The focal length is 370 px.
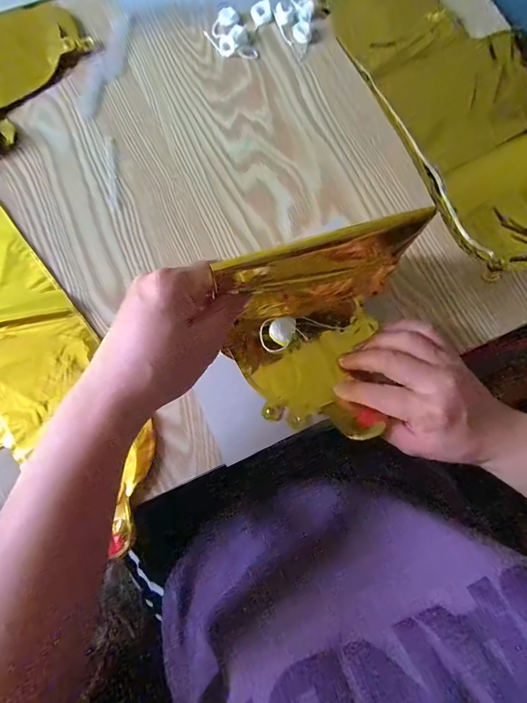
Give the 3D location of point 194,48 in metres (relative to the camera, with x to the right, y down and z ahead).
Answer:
(-0.075, -0.327, 0.397)

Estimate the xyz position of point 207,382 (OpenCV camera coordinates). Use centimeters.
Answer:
(-4.9, 2.7, 32.0)

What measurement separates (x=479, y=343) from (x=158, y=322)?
0.923ft

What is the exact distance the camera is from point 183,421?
0.314 m

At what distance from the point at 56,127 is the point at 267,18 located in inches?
10.08

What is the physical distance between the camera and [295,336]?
12.82 inches

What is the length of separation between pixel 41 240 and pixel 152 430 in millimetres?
211

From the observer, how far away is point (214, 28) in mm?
401

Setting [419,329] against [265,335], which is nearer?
[419,329]

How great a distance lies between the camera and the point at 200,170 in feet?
1.200

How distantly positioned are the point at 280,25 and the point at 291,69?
0.186ft

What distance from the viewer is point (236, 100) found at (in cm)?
38.4

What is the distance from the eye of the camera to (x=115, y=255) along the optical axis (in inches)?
13.69

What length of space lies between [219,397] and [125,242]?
176 millimetres

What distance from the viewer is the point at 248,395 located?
1.040ft

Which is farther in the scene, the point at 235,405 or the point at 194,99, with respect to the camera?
the point at 194,99

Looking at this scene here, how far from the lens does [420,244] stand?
349mm

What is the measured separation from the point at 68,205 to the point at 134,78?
0.522ft

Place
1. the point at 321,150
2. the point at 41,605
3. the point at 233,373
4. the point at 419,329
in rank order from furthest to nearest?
the point at 321,150
the point at 233,373
the point at 419,329
the point at 41,605

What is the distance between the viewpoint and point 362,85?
38.7cm

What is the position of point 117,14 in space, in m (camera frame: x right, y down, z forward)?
(-0.162, -0.374, 0.408)

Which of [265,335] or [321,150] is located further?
[321,150]

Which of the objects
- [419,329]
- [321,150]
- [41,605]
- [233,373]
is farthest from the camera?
[321,150]
